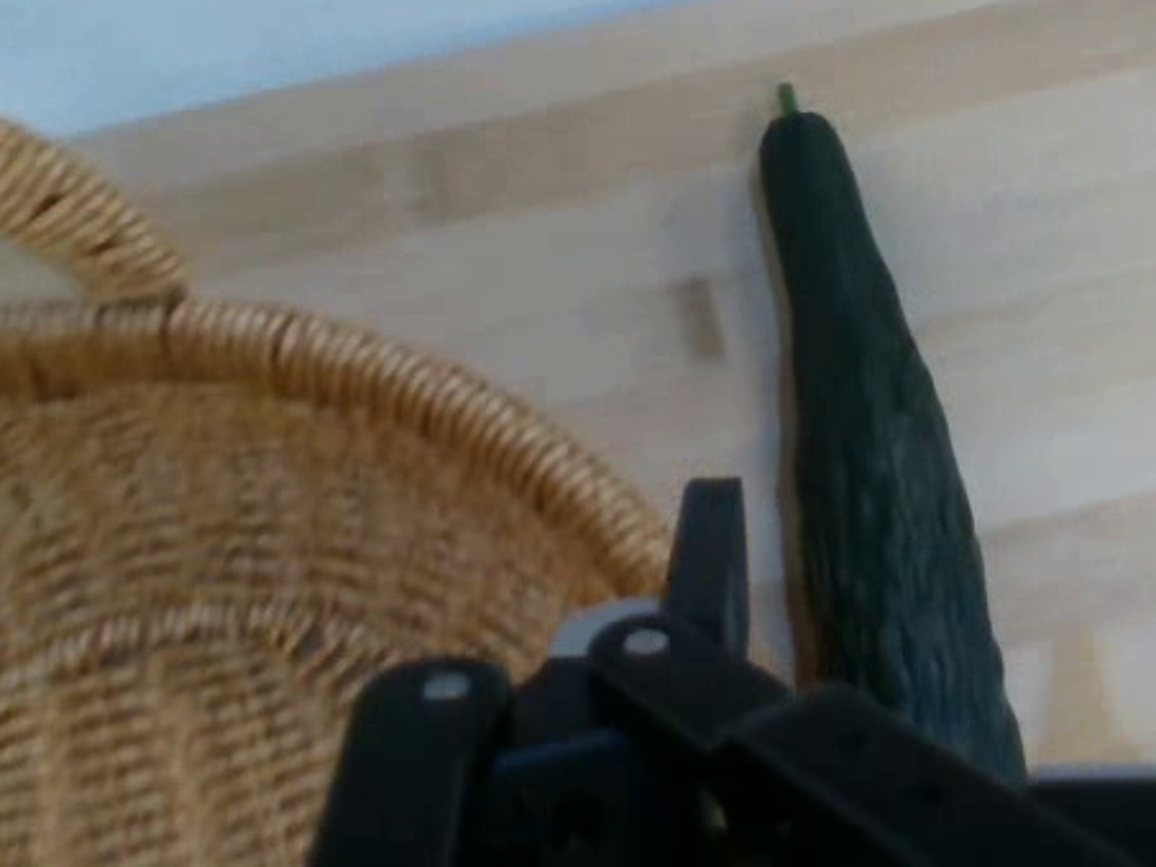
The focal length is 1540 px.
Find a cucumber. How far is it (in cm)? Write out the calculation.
Pixel: (886, 528)
Endpoints: (793, 456), (945, 424)
Apparent size = √((945 − 793)² + (456 − 424)²) = 155 px
Real size ≈ 3.1 cm
Distance from the camera = focal length × real size / apparent size = 1540 × 3.1 / 155 = 30.8 cm
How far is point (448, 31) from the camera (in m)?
0.395
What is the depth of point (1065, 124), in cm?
35.7
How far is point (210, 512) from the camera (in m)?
0.316
